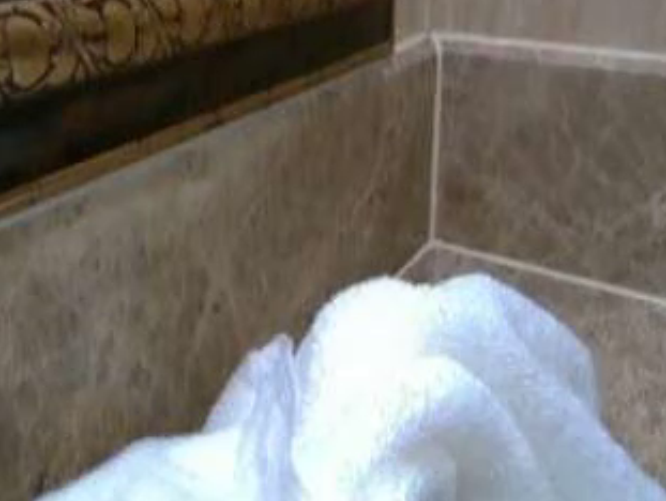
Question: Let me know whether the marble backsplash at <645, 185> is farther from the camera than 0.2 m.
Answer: Yes.

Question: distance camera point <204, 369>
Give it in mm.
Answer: 333 mm.

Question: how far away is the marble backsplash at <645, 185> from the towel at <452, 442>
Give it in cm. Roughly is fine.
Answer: 34 cm.

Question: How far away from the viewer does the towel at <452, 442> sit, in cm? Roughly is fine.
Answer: 20 cm.

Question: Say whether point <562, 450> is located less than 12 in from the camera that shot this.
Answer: Yes.

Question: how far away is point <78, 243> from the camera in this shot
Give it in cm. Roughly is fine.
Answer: 26 cm.

